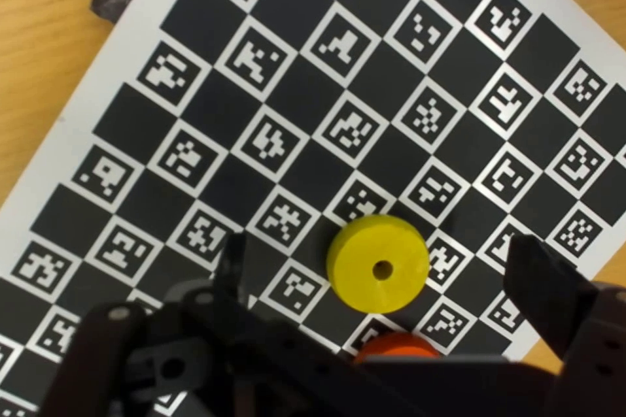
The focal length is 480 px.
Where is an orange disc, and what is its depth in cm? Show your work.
Pixel: (399, 344)
Opposite edges: (361, 349), (430, 343)
Size in the image = √((430 - 361)² + (349 - 343)²) = 69 px
Actual size ≈ 2.7 cm
Depth = focal length × actual size / size in the image = 480 × 2.7 / 69 = 18.8 cm
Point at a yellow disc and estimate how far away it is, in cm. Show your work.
Pixel: (379, 257)
Opposite edges: (326, 264), (428, 264)
Size in the image = 428 - 326 = 102 px
Actual size ≈ 3.7 cm
Depth = focal length × actual size / size in the image = 480 × 3.7 / 102 = 17.4 cm
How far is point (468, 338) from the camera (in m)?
0.195
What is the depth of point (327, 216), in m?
0.173
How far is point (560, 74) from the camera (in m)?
0.170
